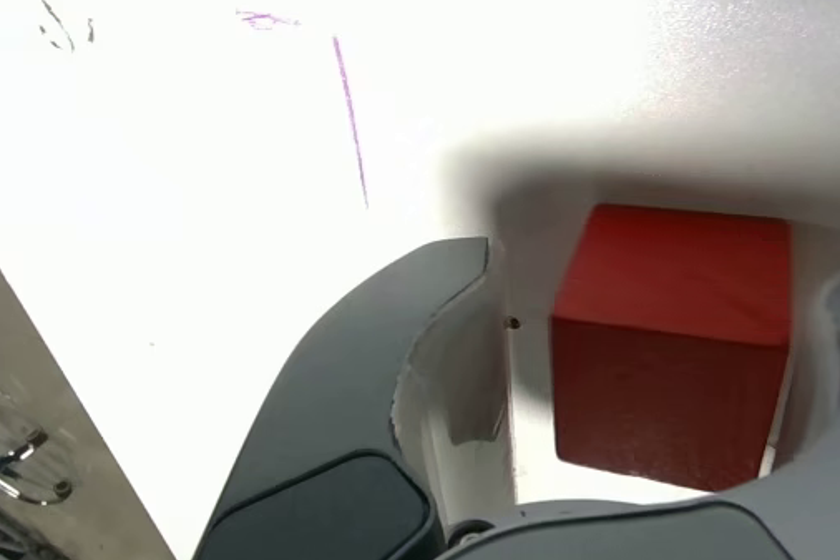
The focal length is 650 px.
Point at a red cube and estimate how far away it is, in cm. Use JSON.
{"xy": [669, 324], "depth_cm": 10.8}
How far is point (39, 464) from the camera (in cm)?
232.8
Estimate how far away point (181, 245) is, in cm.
19.8
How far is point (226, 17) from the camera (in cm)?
14.3
